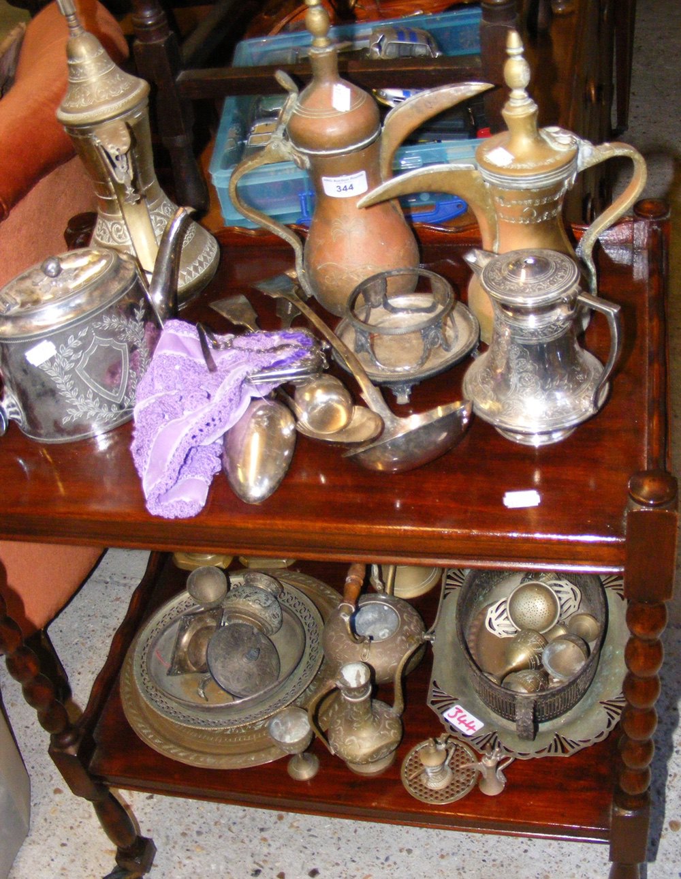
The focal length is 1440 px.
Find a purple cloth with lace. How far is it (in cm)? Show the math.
Pixel: (197, 409)
Edge pixels: (147, 508), (254, 332)
Size in the image = √((254 − 147)² + (508 − 332)²) = 206 px
True size ≈ 18.2 cm
Distance = focal length × true size / size in the image = 1440 × 18.2 / 206 = 127.2 cm
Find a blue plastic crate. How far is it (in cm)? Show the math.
Pixel: (438, 26)
Edge pixels: (233, 54), (478, 26)
Size in the image = √((478 − 233)² + (54 − 26)²) = 247 px
True size ≈ 33.4 cm
Distance = focal length × true size / size in the image = 1440 × 33.4 / 247 = 194.7 cm
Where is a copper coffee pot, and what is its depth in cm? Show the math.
Pixel: (522, 184)
Edge pixels: (361, 205), (625, 144)
Size in the image = √((625 − 361)² + (205 − 144)²) = 271 px
True size ≈ 23.4 cm
Distance = focal length × true size / size in the image = 1440 × 23.4 / 271 = 124.3 cm
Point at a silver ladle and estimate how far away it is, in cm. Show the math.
Pixel: (398, 430)
Edge pixels: (240, 208), (432, 459)
Size in the image = √((432 − 240)² + (459 − 208)²) = 316 px
True size ≈ 27.4 cm
Distance = focal length × true size / size in the image = 1440 × 27.4 / 316 = 124.9 cm
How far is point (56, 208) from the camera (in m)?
1.77
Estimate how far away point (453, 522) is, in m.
1.22
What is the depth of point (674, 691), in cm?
173.1
